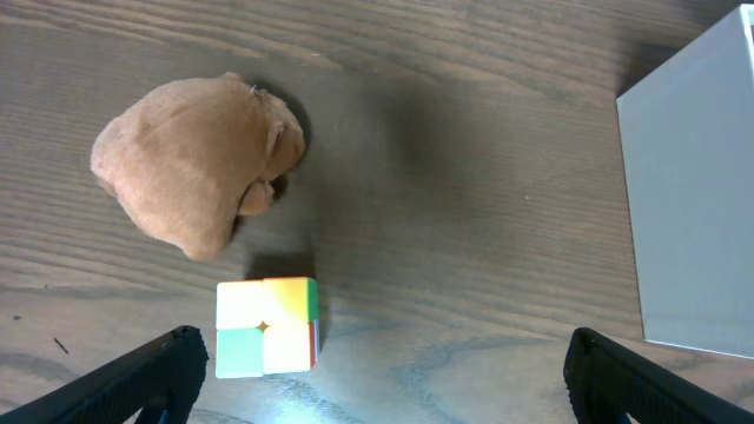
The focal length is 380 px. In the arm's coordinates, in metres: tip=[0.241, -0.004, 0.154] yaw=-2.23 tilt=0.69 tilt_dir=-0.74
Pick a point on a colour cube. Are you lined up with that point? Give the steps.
Colour cube: at (268, 326)
Spot straight below the gripper: (360, 320)
Offset right in the picture ~ -0.050 m
Offset up in the picture ~ -0.002 m
Picture right, in the arm's axes = (cos(yaw), sin(yaw)) = (cos(-2.23), sin(-2.23)) = (-0.612, -0.790)
Picture up, in the arm's axes = (-sin(yaw), cos(yaw)) = (0.790, -0.612)
Move = offset right * picture right + offset up * picture up = -0.050 * (-0.612, -0.790) + (-0.002) * (0.790, -0.612) = (0.029, 0.041) m
Goal = tip + move = (0.241, -0.004) + (0.029, 0.041) = (0.270, 0.037) m
Distance to move = sqrt(0.029**2 + 0.041**2) = 0.050 m
Lined up (within 0.02 m)? 0.050 >= 0.02, so no
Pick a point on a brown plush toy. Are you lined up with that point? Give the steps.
Brown plush toy: at (194, 159)
Spot straight below the gripper: (360, 320)
Offset right in the picture ~ -0.085 m
Offset up in the picture ~ 0.079 m
Picture right, in the arm's axes = (cos(yaw), sin(yaw)) = (cos(-2.23), sin(-2.23)) = (-0.612, -0.790)
Picture up, in the arm's axes = (-sin(yaw), cos(yaw)) = (0.790, -0.612)
Move = offset right * picture right + offset up * picture up = -0.085 * (-0.612, -0.790) + 0.079 * (0.790, -0.612) = (0.114, 0.019) m
Goal = tip + move = (0.241, -0.004) + (0.114, 0.019) = (0.355, 0.015) m
Distance to move = sqrt(0.114**2 + 0.019**2) = 0.116 m
Lined up (within 0.02 m)? 0.116 >= 0.02, so no
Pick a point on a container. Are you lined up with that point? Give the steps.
Container: at (695, 200)
Spot straight below the gripper: (360, 320)
Offset right in the picture ~ 0.193 m
Offset up in the picture ~ 0.071 m
Picture right, in the arm's axes = (cos(yaw), sin(yaw)) = (cos(-2.23), sin(-2.23)) = (-0.612, -0.790)
Picture up, in the arm's axes = (-sin(yaw), cos(yaw)) = (0.790, -0.612)
Move = offset right * picture right + offset up * picture up = 0.193 * (-0.612, -0.790) + 0.071 * (0.790, -0.612) = (-0.062, -0.196) m
Goal = tip + move = (0.241, -0.004) + (-0.062, -0.196) = (0.179, -0.200) m
Distance to move = sqrt((-0.062)**2 + (-0.196)**2) = 0.206 m
Lined up (within 0.02 m)? 0.206 >= 0.02, so no
